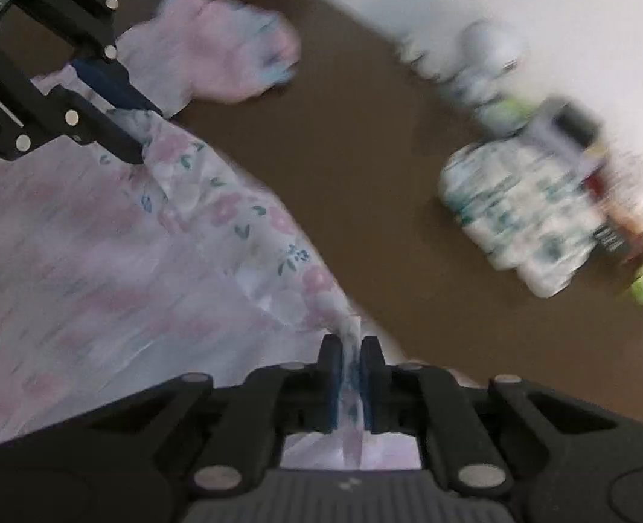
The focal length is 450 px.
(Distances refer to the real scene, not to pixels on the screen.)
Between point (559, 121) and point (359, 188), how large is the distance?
0.298 metres

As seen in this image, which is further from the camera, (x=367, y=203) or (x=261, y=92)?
(x=261, y=92)

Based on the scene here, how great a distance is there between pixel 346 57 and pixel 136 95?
45.6 cm

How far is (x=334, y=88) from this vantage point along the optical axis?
1.665 ft

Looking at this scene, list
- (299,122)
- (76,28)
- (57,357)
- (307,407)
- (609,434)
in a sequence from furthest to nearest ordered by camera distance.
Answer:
(299,122), (57,357), (76,28), (307,407), (609,434)

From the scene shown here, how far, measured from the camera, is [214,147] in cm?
37.4

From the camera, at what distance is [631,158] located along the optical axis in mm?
449

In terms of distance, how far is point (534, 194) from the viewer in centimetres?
36.9

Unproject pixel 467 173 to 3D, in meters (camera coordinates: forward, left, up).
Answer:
(0.393, -0.133, 0.080)

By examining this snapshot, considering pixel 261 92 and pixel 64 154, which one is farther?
pixel 261 92

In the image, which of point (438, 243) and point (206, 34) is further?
point (206, 34)

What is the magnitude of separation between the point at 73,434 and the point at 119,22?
0.586 meters

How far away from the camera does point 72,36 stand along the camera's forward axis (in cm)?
17.1

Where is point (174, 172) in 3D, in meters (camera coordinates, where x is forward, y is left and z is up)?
(0.193, 0.066, 0.039)

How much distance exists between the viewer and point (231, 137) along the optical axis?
15.35 inches

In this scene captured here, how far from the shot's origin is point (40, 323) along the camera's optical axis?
228 mm

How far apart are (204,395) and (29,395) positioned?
183mm

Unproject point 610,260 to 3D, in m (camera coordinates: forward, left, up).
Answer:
(0.441, -0.328, -0.002)

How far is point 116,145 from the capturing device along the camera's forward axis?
0.195m

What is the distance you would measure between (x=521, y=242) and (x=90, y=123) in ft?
1.125

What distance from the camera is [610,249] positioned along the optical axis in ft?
1.434

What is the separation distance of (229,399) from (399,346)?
0.732 feet

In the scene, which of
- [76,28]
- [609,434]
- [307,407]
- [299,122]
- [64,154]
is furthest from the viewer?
[299,122]
